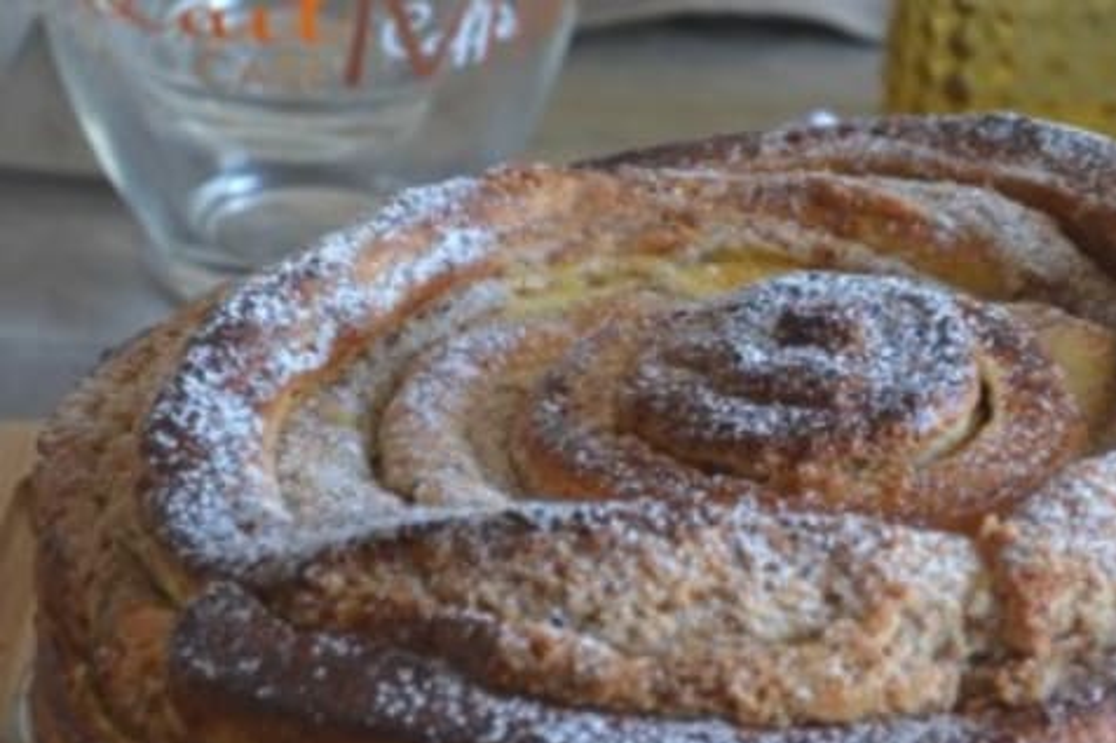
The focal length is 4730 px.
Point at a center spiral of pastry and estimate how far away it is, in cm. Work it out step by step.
Position in the image: (807, 399)
Opposite edges: (521, 418), (1070, 399)
Size in pixels = √((1070 - 521)² + (418 - 399)²) = 549 px
Physical size ≈ 9.8 cm
Depth = focal length × physical size / size in pixels = 4730 × 9.8 / 549 = 84.4 cm
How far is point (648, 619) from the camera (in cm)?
78.4
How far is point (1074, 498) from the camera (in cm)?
80.7
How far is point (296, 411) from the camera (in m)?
0.868
